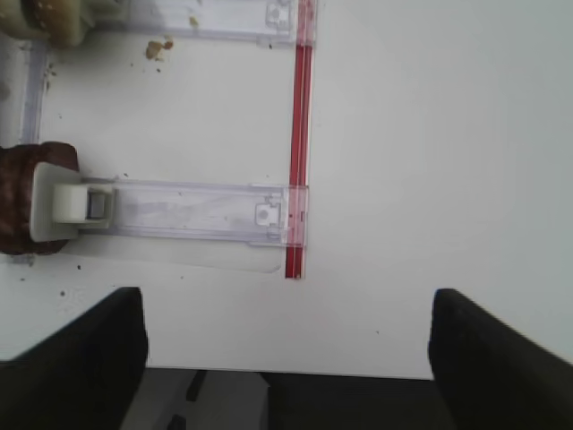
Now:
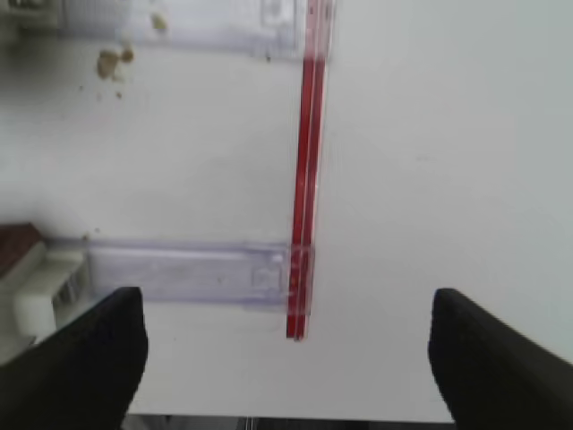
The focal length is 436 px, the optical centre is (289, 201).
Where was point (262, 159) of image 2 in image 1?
[263, 114]
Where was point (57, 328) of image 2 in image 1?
[91, 218]
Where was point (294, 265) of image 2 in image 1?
[291, 202]
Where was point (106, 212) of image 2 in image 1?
[138, 158]
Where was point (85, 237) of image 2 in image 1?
[115, 178]
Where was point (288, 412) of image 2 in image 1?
[290, 365]
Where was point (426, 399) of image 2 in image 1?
[424, 347]
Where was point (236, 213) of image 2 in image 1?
[242, 158]
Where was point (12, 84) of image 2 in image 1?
[83, 61]
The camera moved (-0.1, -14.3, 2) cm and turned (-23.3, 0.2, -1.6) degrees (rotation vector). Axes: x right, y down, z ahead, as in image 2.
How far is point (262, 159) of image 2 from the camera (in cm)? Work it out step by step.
Match in image 1: (263, 114)
Lens distortion: small
Corrected for the turn = (263, 114) rotated by (23.3, -0.2, 1.6) degrees = (262, -101)
Parallax in y = -101 - 159 = -260 px
Pixels from centre = -101 - 201 = -302 px
Depth = (focal length * move down - pixels from centre * move ahead) / parallax = (436 * (-14.3) - (-302) * 2) / (-260) = (-6234.8 - (-604)) / (-260) = -5630.8 / (-260) = 21.7 cm
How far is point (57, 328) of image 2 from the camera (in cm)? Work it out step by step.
Match in image 1: (91, 218)
Lens distortion: small
Corrected for the turn = (91, 218) rotated by (23.3, -0.2, 1.6) degrees = (77, 27)
Parallax in y = 27 - 328 = -301 px
Pixels from centre = 27 - 201 = -174 px
Depth = (focal length * move down - pixels from centre * move ahead) / parallax = (436 * (-14.3) - (-174) * 2) / (-301) = (-6234.8 - (-348)) / (-301) = -5886.8 / (-301) = 19.6 cm
